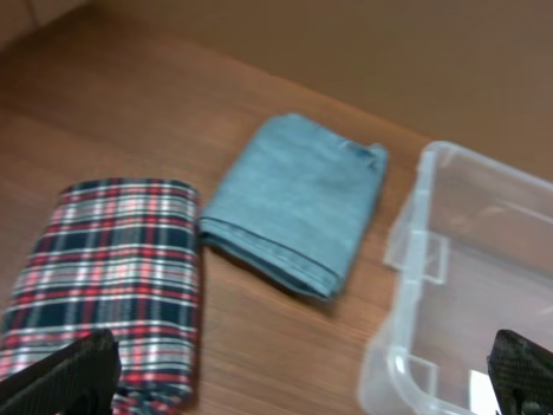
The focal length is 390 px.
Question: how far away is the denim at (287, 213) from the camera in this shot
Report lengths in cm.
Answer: ~42.1cm

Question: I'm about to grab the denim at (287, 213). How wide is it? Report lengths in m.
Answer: ~0.169m

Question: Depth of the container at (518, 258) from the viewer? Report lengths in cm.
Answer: ~50.2cm

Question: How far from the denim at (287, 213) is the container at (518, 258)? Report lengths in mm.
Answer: ~315mm

